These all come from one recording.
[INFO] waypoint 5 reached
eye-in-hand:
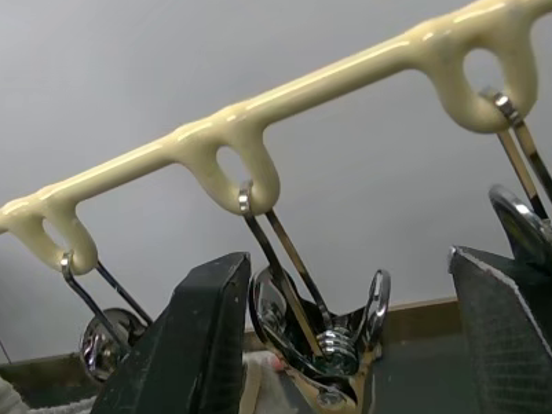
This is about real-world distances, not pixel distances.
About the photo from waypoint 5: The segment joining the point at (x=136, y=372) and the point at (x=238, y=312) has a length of 0.024 meters.
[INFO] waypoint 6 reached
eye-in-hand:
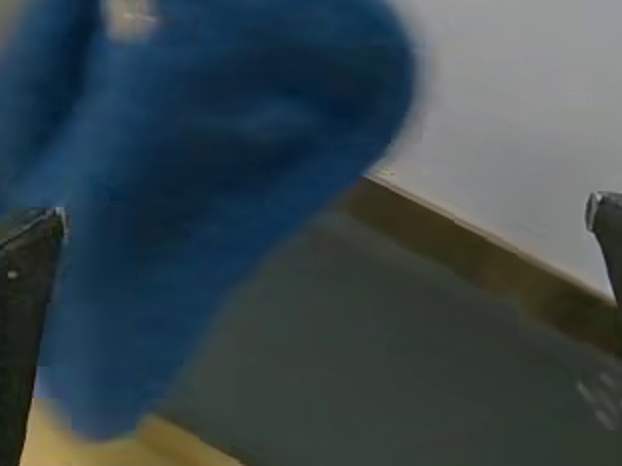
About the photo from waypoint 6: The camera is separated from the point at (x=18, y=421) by 0.089 meters.
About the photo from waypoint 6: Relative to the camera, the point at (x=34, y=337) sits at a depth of 0.095 meters.
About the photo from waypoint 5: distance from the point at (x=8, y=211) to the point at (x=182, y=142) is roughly 0.051 meters
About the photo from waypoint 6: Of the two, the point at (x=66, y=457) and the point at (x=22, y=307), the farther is the point at (x=66, y=457).
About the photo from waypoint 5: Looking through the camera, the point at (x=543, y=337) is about 0.068 meters away.
